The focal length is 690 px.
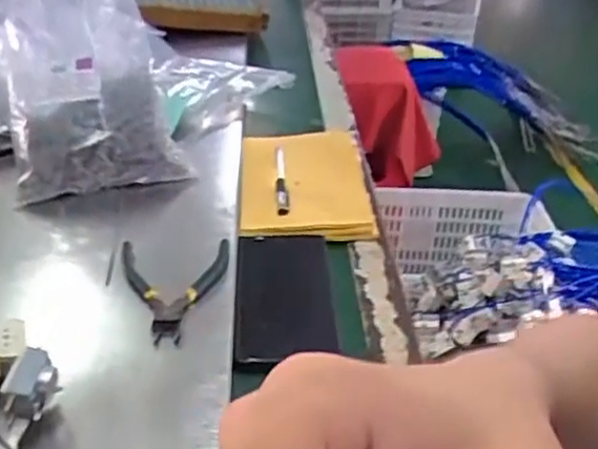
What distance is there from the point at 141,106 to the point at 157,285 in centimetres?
19.0

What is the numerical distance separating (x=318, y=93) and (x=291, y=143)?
244 mm

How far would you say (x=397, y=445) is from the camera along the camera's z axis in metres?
0.148

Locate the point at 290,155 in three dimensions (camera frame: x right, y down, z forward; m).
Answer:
(-0.010, -0.078, 0.773)

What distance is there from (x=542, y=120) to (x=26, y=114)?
2.452m

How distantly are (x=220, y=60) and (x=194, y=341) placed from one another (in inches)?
23.51

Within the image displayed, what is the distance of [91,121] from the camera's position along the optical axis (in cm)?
66.4

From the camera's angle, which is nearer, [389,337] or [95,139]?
[389,337]

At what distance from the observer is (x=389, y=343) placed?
20.79 inches

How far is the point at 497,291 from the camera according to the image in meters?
1.120

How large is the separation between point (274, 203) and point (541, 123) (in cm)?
231.9

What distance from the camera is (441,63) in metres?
2.638

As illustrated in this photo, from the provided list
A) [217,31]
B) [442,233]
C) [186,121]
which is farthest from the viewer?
[442,233]

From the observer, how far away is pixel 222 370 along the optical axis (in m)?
0.464

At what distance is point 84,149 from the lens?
65.7 centimetres

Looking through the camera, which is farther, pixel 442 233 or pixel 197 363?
pixel 442 233

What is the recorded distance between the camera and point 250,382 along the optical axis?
0.497 metres

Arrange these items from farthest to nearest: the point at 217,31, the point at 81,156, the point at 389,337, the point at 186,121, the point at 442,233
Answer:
1. the point at 442,233
2. the point at 217,31
3. the point at 186,121
4. the point at 81,156
5. the point at 389,337

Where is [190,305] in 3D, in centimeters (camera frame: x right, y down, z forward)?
(-8.3, 6.2, 52.5)

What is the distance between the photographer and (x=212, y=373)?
46.3 centimetres

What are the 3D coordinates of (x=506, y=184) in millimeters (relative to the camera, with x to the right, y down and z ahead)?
(773, -149, 2591)

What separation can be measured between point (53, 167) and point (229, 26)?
566 mm

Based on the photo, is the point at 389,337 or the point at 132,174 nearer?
the point at 389,337
